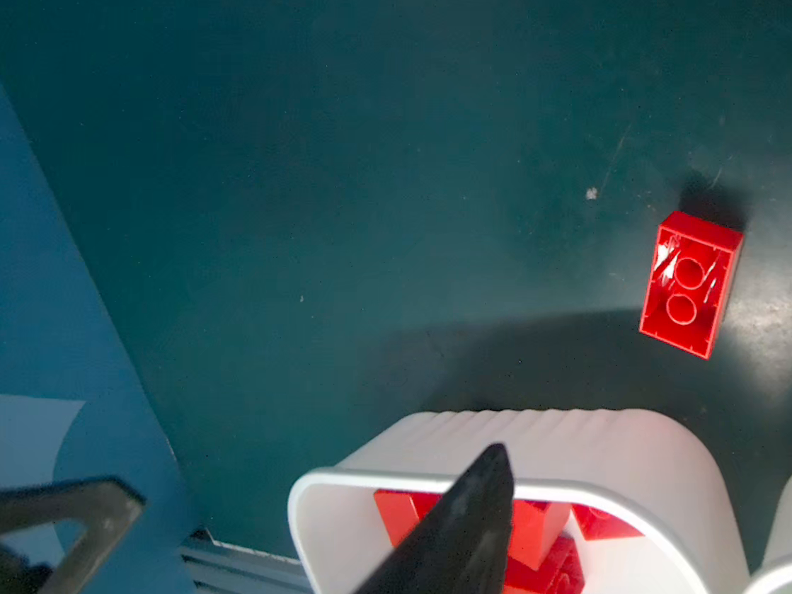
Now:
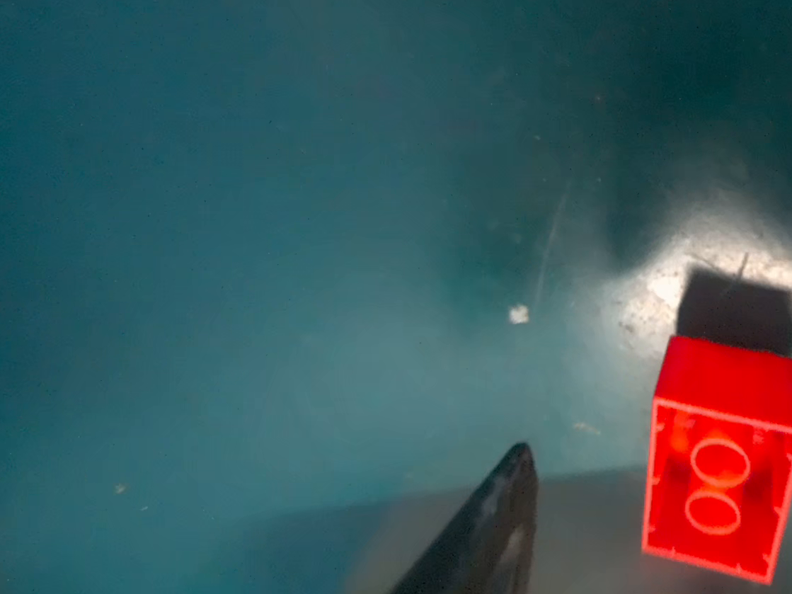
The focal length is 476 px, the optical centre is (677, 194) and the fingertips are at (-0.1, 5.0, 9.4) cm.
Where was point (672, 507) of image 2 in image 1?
[659, 303]
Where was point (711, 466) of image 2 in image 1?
[684, 276]
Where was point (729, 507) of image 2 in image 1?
[690, 305]
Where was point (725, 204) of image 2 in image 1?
[713, 137]
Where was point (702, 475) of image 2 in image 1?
[678, 281]
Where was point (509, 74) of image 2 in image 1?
[613, 55]
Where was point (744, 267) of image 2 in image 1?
[718, 175]
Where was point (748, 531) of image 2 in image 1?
[699, 322]
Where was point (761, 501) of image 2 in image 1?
[708, 302]
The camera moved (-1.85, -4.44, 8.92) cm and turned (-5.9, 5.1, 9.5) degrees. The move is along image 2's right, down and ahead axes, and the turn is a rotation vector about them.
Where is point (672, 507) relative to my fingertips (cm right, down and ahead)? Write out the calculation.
In image 1: (659, 303)
Lens distortion: small
Without the rotation = (659, 303) rotated by (5.9, -5.1, -9.5) degrees = (631, 258)
Disparity in y = 258 − 507 = -249 px
Pixels from centre = 258 − 194 = 64 px
Depth = (focal length × move down − pixels from centre × move ahead) / disparity = (476 × (-4.44) − 64 × 8.92) / (-249) = (-2113.44 − 570.88) / (-249) = -2684.32 / (-249) = 10.8 cm
Right of the camera ≈ -0.1 cm
Down from the camera ≈ 6.7 cm
Offset = (right, down, depth) − fingertips = (-0.1, 6.7, 10.8) − (-0.1, 5.0, 9.4) = (0.0, 1.7, 1.4) cm
If I closed now, would that point be between the fingertips? no
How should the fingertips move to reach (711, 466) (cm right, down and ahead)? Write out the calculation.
In image 1: (684, 276)
Lens distortion: small
Without the rotation = (684, 276) rotated by (5.9, -5.1, -9.5) degrees = (651, 228)
Disparity in y = 228 − 466 = -238 px
Pixels from centre = 228 − 194 = 34 px
Depth = (focal length × move down − pixels from centre × move ahead) / disparity = (476 × (-4.44) − 34 × 8.92) / (-238) = (-2113.44 − 303.28) / (-238) = -2416.72 / (-238) = 10.2 cm
Right of the camera ≈ 0.7 cm
Down from the camera ≈ 5.5 cm
Offset = (right, down, depth) − fingertips = (0.7, 5.5, 10.2) − (-0.1, 5.0, 9.4) = (0.8, 0.5, 0.8) cm
If I closed now, would that point be between the fingertips? yes
